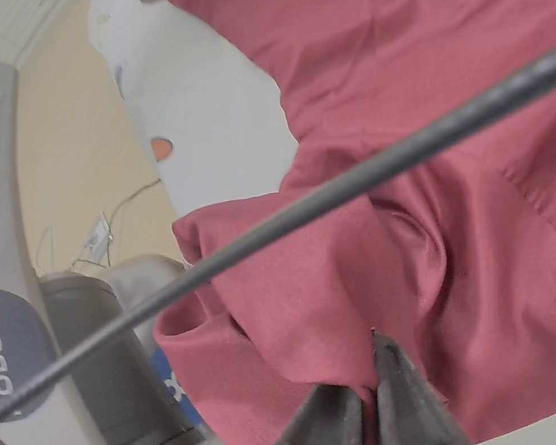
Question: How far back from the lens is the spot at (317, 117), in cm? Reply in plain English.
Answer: Depth: 15.0 centimeters.

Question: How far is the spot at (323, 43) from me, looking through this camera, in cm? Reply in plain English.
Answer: Around 15.3 centimeters.

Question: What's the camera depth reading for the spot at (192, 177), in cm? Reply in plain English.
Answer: Roughly 20.5 centimeters from the viewpoint.

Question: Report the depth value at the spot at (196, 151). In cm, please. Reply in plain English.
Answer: Approximately 20.6 centimeters.

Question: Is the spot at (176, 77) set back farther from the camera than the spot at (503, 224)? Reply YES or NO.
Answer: YES

